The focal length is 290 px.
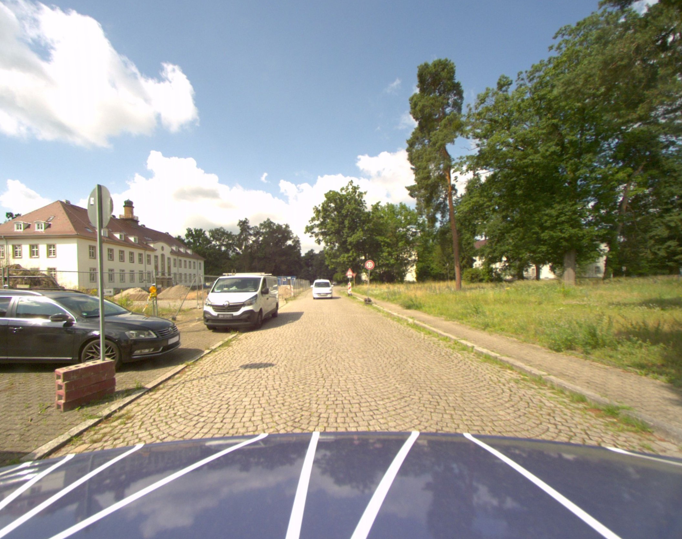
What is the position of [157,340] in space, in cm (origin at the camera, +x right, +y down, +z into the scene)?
(-369, 141, 552)

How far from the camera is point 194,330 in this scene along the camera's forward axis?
408 inches

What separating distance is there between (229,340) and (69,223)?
5474 cm

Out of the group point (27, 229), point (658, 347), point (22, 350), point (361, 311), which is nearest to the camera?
point (22, 350)

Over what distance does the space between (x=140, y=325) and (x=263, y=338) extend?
360cm

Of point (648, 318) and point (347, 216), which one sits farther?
point (347, 216)

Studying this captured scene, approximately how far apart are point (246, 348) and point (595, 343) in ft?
24.1

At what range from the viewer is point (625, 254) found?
37.1 meters

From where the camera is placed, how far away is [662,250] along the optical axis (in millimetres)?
58883

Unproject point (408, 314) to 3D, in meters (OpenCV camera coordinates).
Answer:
(3.02, 2.07, 13.73)

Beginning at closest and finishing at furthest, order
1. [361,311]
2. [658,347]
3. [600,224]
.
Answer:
[658,347] → [361,311] → [600,224]

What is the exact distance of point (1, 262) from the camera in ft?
40.5

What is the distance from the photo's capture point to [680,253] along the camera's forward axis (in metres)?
57.2

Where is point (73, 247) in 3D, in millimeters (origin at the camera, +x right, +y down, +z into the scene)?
(-41824, -3531, 42596)

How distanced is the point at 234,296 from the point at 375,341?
17.0ft

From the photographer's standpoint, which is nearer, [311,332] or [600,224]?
[311,332]

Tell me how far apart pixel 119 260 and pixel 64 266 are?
9761mm

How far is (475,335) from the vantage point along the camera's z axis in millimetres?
8495

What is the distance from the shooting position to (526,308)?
1373 centimetres

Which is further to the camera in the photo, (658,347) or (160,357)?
(658,347)

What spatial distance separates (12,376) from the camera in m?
4.98

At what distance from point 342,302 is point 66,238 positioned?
48.5 m

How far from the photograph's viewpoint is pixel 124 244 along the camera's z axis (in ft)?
174
